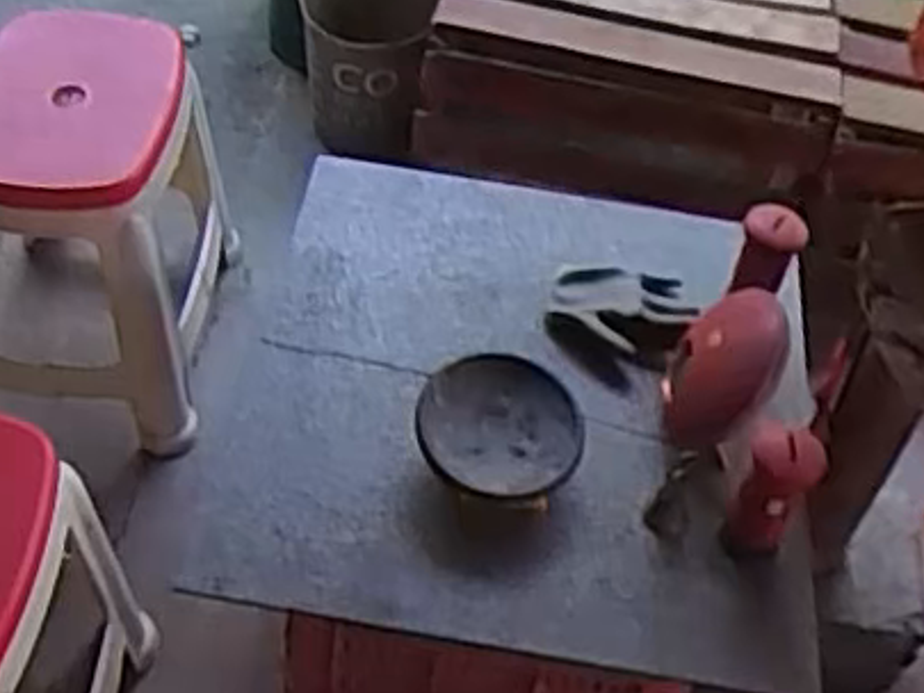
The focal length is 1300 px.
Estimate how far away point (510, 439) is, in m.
1.227
